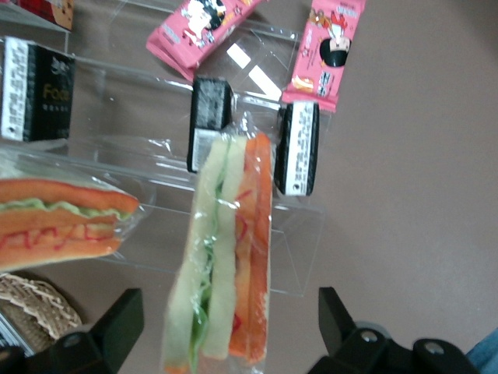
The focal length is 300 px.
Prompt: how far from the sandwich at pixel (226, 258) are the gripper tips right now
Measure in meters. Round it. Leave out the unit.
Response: 0.02

